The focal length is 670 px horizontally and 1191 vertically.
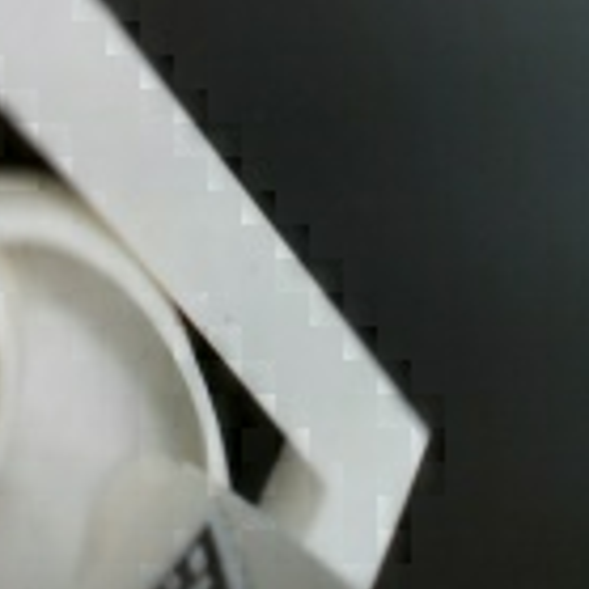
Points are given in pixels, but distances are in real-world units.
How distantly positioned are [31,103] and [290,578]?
2.94 inches

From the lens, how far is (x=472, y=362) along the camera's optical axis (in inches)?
8.09

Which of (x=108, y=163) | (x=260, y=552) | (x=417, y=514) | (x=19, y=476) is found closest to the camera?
(x=260, y=552)

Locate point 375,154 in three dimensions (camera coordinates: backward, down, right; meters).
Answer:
(-0.188, -0.022, 0.022)

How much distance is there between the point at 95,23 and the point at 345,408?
7.5 cm

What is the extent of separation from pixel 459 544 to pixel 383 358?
46 mm

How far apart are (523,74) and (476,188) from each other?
0.02m

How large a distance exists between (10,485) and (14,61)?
6.1 cm

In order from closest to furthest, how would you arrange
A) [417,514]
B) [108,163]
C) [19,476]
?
[108,163], [19,476], [417,514]

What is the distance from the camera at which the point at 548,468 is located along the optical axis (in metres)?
0.22

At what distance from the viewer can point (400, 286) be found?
0.20m

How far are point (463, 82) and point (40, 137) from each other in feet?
0.39

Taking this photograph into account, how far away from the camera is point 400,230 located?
0.633ft

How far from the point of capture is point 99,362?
0.16m

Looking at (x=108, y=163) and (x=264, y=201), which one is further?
(x=264, y=201)

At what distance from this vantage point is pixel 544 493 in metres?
0.22

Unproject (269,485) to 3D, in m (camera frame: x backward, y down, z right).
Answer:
(-0.186, 0.030, -0.007)

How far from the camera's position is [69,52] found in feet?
0.44

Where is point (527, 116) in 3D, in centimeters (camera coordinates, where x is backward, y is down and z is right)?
(-20.1, -3.0, 6.9)

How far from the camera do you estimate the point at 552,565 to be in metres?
0.22

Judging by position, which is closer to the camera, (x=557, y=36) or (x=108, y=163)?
(x=108, y=163)

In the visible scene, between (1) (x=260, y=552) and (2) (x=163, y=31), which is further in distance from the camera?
(2) (x=163, y=31)

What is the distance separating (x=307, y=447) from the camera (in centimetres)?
16.0
